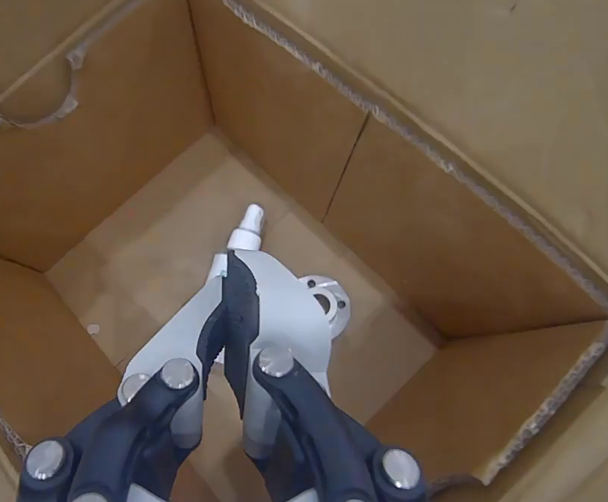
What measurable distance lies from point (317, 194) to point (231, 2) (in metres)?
0.143

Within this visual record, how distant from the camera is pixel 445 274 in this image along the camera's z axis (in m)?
0.246

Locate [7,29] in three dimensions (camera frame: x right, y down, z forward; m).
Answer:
(-0.147, -0.113, 0.156)

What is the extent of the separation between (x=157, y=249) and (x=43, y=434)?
0.189m

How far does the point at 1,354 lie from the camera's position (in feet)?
0.520

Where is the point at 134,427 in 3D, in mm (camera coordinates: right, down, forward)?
(-35, 37, 66)

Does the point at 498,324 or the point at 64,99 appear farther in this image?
the point at 498,324

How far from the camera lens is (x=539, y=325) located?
0.691ft

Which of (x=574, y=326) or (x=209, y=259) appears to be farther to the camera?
(x=209, y=259)

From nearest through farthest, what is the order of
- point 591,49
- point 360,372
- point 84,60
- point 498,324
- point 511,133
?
point 591,49, point 511,133, point 84,60, point 498,324, point 360,372

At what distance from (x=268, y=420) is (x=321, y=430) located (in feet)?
0.056

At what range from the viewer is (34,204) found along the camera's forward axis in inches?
9.09

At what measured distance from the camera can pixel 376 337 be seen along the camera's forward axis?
1.010 feet

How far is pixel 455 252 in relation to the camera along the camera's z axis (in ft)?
0.724

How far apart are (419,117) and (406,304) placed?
0.581 ft

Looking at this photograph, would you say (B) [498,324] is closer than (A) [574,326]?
No

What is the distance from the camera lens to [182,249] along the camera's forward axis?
1.030 ft

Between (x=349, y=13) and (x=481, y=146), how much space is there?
0.276ft

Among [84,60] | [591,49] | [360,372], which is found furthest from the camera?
[360,372]

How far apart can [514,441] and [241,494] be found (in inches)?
8.21

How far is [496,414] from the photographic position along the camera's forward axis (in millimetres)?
172

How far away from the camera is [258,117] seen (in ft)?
0.901

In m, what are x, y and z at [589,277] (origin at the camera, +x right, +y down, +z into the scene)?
(0.121, 0.012, 0.170)
